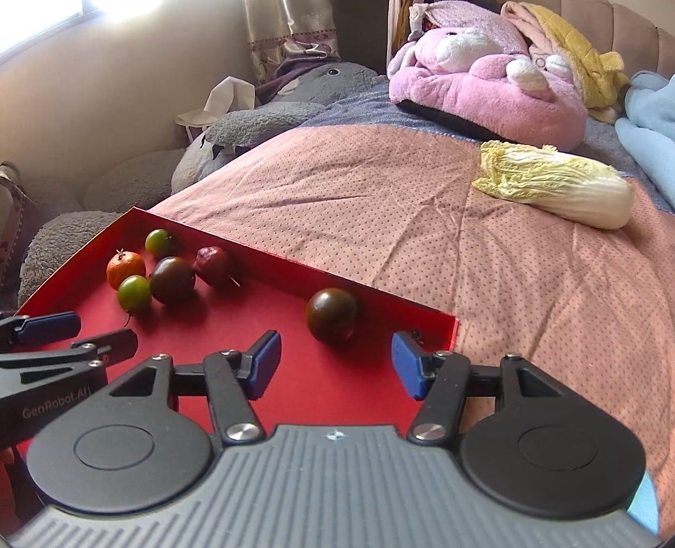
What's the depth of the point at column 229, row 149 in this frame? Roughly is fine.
29 inches.
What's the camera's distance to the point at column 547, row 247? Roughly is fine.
10 inches.
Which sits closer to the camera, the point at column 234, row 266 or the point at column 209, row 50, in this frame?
The point at column 234, row 266.
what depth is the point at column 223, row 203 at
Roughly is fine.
13 inches.
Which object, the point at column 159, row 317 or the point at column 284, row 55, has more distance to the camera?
The point at column 284, row 55.
